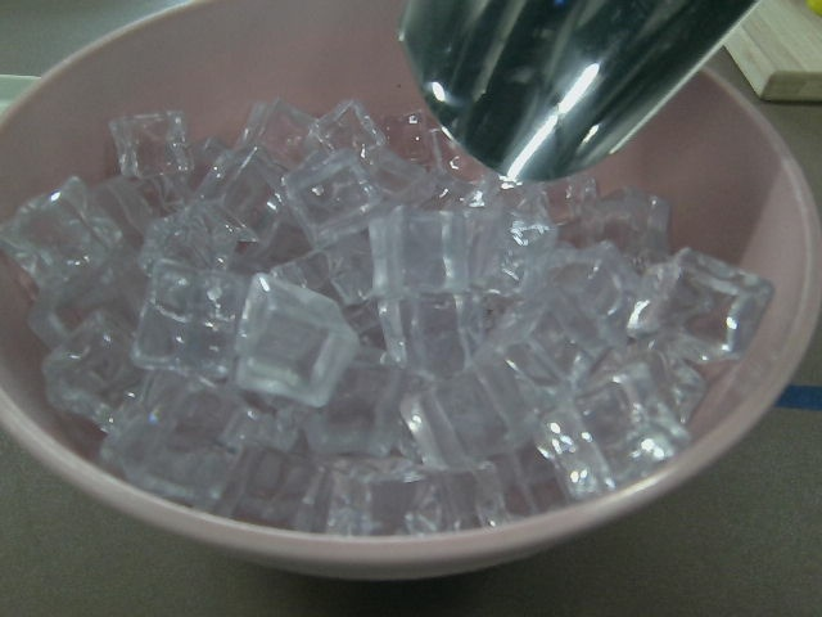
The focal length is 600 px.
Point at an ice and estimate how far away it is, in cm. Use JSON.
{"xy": [149, 140], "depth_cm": 17.8}
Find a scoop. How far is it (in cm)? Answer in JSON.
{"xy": [541, 84], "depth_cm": 13.2}
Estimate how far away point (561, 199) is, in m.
0.20
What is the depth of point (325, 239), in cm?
17.7
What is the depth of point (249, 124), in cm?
20.6
